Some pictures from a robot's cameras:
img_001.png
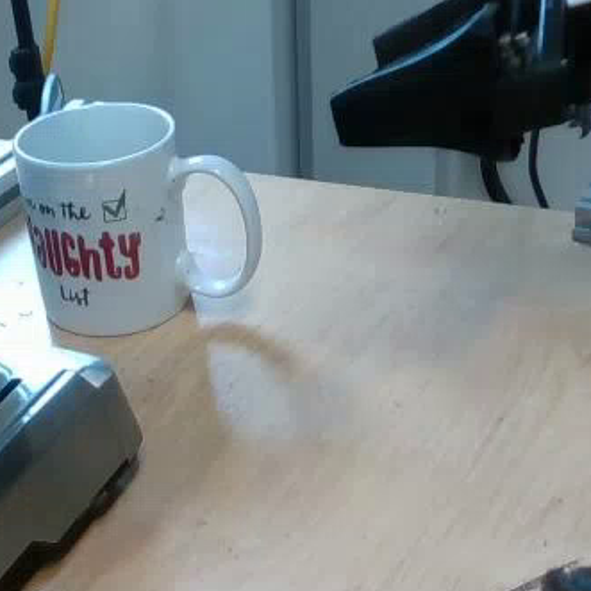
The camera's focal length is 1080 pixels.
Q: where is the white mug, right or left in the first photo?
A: left
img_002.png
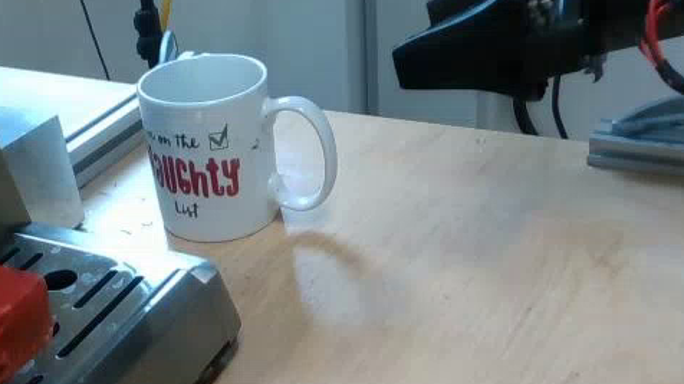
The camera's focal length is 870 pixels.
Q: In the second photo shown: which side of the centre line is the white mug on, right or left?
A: left
